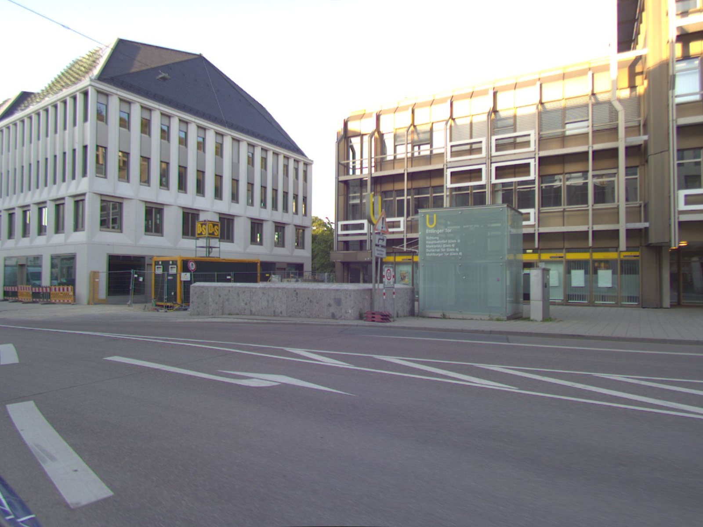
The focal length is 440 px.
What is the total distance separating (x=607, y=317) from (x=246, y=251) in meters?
26.3

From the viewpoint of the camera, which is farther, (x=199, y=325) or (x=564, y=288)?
(x=564, y=288)

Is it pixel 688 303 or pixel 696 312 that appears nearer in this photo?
pixel 696 312

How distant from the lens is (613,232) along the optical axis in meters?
23.0

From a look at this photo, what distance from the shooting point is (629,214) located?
74.4 ft

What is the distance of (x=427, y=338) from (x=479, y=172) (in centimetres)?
1786

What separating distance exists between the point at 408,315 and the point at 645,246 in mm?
13584

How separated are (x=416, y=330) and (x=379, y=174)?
17.5m

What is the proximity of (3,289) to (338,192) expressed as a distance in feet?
85.5

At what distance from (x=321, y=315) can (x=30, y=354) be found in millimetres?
8357

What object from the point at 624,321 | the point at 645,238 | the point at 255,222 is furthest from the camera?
the point at 255,222

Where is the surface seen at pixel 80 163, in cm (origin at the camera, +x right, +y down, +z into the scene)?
(-1670, -597, 2642)

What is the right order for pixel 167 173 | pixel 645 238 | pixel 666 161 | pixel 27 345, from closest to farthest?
1. pixel 27 345
2. pixel 666 161
3. pixel 645 238
4. pixel 167 173

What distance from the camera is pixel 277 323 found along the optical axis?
14.6 metres

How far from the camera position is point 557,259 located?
959 inches

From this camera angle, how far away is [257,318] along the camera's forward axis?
16.1 meters

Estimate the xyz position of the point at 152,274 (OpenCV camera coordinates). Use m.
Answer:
(-13.48, 0.70, 29.28)

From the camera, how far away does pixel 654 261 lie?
22128 mm

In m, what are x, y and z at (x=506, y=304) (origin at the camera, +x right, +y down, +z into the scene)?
(5.50, 1.41, 15.76)

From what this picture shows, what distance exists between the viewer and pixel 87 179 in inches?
1017

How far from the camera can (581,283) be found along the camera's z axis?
2388 cm

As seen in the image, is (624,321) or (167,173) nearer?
(624,321)

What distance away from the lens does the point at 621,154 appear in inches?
907
